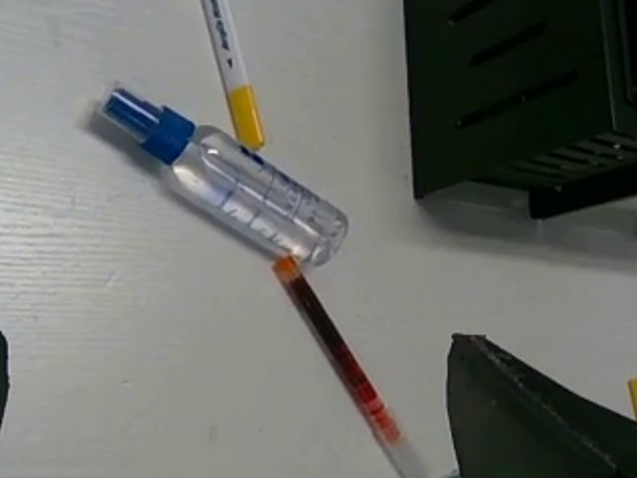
Find which of pixel (29,333) and pixel (210,309) lies farther from the camera.
[1] pixel (29,333)
[2] pixel (210,309)
2
For the log: distance between pixel (490,93) and pixel (216,386)?
[1] 21 cm
[2] 14 cm
1
Estimate depth: pixel (216,386).
[1] 8 cm
[2] 17 cm
[3] 76 cm
[4] 36 cm
4
Pixel (210,424) — depth?
[1] 36 cm
[2] 69 cm
1
From this vantage point, how far off is pixel (490,93)?
[1] 139 cm
[2] 42 cm
[3] 77 cm
2
What is the distance between the camera and pixel (365,277)?
[1] 22 cm
[2] 82 cm
[3] 43 cm
3
So how far is pixel (210,424) from pixel (365,277)?
[1] 58 cm
[2] 12 cm
[3] 26 cm
2
Distance between pixel (210,309) and pixel (29,333) please
[1] 17 cm
[2] 2 cm
[3] 4 cm
[4] 9 cm
4
